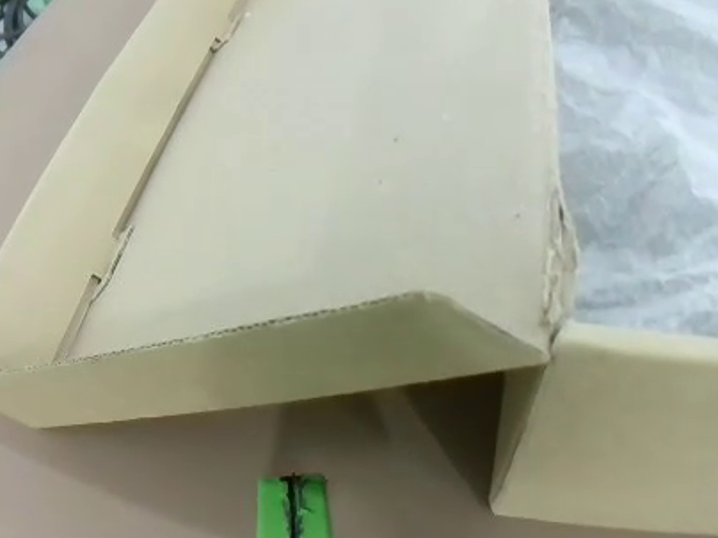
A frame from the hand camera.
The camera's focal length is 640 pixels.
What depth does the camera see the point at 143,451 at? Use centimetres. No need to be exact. approximately 22 cm
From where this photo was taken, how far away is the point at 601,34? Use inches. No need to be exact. approximately 8 in
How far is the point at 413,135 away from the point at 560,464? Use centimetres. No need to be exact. approximately 9 cm
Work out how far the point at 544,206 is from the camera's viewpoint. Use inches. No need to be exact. approximately 4 in
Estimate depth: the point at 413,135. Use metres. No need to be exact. approximately 0.16 m
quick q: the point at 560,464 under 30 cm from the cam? yes
